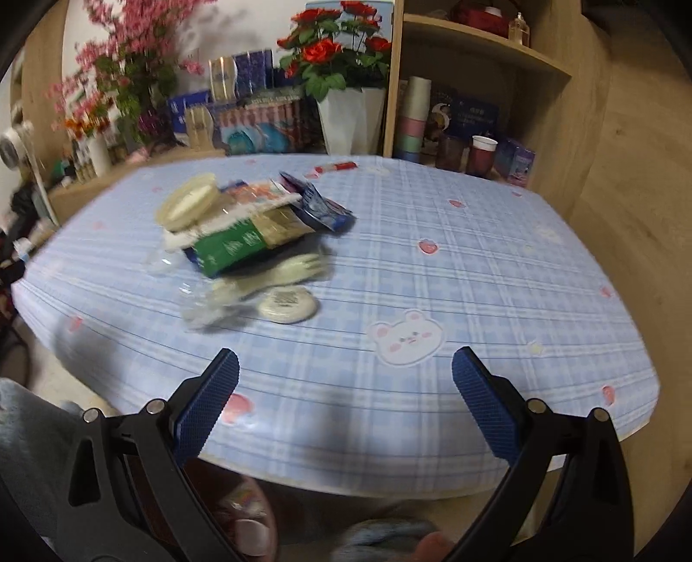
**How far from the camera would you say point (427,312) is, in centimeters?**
approx. 24.6 cm

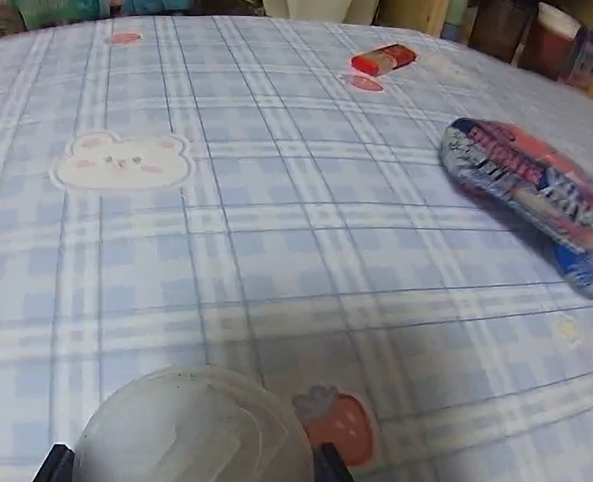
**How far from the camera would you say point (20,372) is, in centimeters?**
approx. 12.1 cm

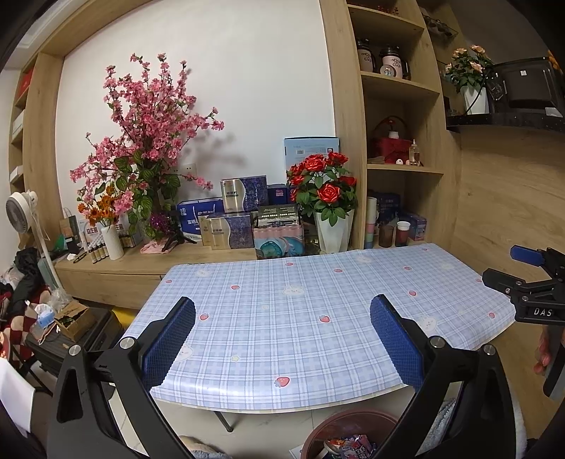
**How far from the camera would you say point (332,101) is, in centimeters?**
approx. 99.3 cm

